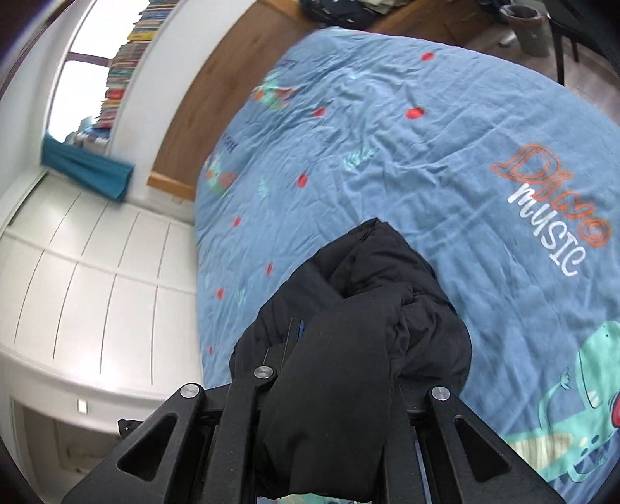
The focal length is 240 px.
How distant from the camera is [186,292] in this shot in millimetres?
1397

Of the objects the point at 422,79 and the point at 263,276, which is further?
the point at 263,276

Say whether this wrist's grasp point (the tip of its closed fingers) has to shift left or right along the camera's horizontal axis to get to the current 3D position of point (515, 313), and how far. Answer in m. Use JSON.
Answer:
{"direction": "right", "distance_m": 0.215}

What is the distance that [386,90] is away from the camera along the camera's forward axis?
16.94 inches

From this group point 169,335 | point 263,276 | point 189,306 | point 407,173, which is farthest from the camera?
point 189,306

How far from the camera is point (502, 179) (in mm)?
222

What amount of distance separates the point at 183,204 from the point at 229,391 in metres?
1.942

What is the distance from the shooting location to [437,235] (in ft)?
0.941

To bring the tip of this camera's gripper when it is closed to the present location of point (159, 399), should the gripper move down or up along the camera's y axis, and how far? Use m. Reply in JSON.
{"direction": "down", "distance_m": 0.656}

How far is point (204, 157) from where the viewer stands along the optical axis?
1.376 metres

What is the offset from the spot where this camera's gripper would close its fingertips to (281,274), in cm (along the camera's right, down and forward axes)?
(-7.6, -1.0, 41.7)

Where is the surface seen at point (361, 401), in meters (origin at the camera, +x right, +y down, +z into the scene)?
(0.014, 0.041, 0.060)

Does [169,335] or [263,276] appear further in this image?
[169,335]

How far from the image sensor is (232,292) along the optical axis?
737mm

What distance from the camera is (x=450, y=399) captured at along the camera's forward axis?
0.061 m

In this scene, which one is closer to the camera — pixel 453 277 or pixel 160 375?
pixel 453 277

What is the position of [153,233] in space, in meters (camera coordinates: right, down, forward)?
(-1.199, -0.217, 1.466)

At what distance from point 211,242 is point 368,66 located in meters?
1.026

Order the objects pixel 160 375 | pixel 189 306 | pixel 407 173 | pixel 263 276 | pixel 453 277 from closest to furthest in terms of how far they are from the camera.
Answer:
pixel 453 277
pixel 407 173
pixel 263 276
pixel 160 375
pixel 189 306

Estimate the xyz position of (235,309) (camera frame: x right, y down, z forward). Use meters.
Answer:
(-0.243, 0.143, 0.691)

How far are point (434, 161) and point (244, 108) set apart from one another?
47.90 inches

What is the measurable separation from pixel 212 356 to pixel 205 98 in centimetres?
141.5

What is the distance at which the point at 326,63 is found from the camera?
700 mm

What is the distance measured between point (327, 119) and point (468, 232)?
1.736 ft

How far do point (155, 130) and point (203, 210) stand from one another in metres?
0.720

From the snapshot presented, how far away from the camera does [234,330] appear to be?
0.659 m

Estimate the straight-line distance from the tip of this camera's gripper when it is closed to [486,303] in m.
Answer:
0.207
